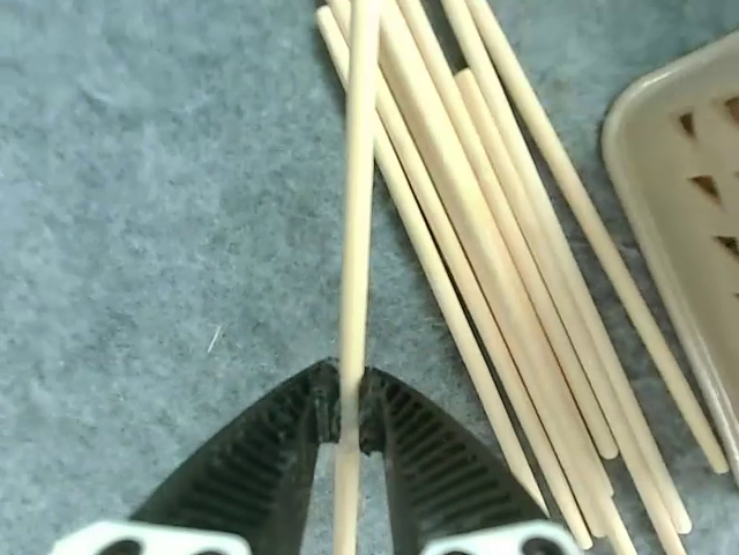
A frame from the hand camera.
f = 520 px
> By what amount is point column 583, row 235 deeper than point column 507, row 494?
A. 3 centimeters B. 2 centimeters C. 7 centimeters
C.
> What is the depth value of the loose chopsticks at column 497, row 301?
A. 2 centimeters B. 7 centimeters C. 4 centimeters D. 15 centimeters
D.
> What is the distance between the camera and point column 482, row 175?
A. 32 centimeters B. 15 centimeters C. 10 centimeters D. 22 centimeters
B.
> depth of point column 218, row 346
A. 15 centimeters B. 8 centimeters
A.
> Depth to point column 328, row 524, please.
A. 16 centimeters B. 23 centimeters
A.
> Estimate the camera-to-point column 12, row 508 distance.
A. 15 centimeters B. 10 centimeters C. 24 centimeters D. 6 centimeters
A.
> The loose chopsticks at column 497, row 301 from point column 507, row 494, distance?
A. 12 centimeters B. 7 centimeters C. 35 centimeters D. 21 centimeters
B.
